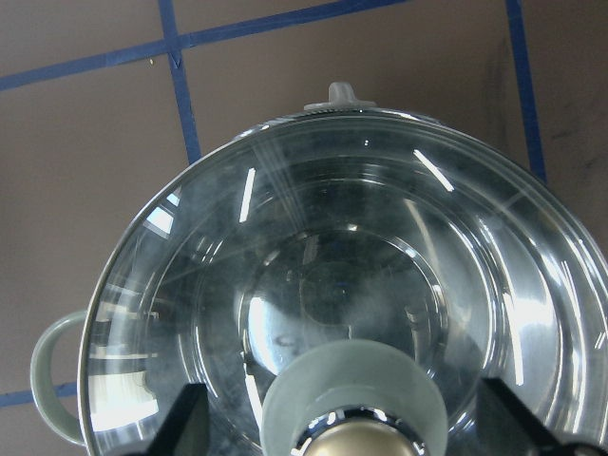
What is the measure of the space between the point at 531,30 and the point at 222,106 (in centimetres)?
22.3

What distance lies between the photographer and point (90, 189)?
32.5cm

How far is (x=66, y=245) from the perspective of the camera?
329 millimetres

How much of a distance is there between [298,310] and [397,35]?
0.661ft

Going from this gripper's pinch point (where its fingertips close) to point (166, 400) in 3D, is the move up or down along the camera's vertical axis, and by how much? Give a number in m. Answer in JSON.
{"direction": "down", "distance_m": 0.029}

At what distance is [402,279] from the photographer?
267mm

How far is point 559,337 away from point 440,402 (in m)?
0.08

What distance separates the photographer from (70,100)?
0.32 meters

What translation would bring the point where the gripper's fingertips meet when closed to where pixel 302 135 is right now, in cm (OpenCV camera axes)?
(-1.4, -10.0, 3.7)

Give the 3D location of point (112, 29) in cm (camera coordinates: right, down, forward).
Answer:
(-14.2, -14.1, 31.5)

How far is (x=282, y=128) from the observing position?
0.19 metres

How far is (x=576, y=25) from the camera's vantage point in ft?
0.99

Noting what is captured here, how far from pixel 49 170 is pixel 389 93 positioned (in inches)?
10.04

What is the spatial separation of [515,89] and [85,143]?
12.26 inches

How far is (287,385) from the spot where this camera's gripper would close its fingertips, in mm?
20

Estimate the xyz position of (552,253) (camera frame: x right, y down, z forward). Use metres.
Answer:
(0.107, 0.012, 0.192)

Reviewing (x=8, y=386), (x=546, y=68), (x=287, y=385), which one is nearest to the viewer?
(x=287, y=385)

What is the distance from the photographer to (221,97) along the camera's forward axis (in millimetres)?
316

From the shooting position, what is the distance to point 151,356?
0.22 metres

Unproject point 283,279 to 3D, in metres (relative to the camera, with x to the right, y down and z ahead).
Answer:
(-0.016, 0.033, 0.268)

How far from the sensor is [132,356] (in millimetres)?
207

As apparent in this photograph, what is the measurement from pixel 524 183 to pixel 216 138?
212 millimetres

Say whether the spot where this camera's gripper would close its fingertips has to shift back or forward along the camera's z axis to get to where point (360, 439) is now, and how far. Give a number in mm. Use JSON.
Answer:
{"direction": "back", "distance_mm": 23}

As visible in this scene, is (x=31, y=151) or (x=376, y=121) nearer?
(x=376, y=121)

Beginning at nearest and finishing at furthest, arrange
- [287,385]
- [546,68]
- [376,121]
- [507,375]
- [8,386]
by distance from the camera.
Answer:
[287,385] < [376,121] < [507,375] < [546,68] < [8,386]

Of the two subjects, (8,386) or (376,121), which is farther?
(8,386)

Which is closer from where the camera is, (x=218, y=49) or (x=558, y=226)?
(x=558, y=226)
